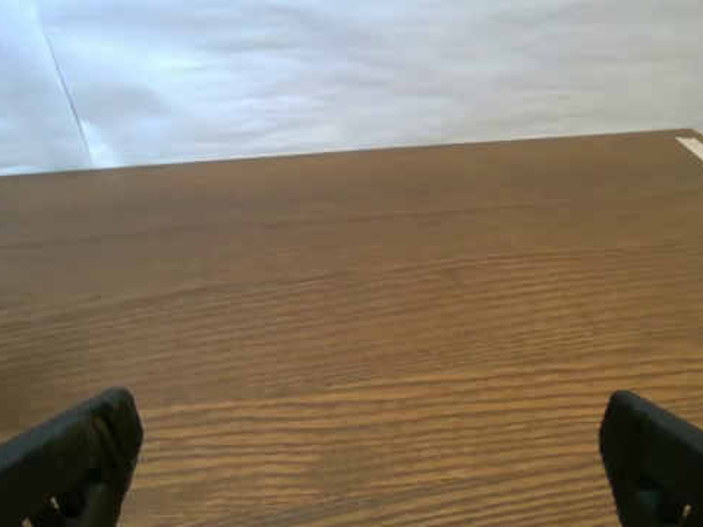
How far are point (340,94) and point (196,292) from each other in mm?
about 314 mm
How far are point (551,469) and point (378,261) from each other in mm?
about 219 mm
How far are point (612,210) and point (410,97) from each other in mm?
about 270 mm
what depth is point (551,469) at
Use mm.
about 257 mm
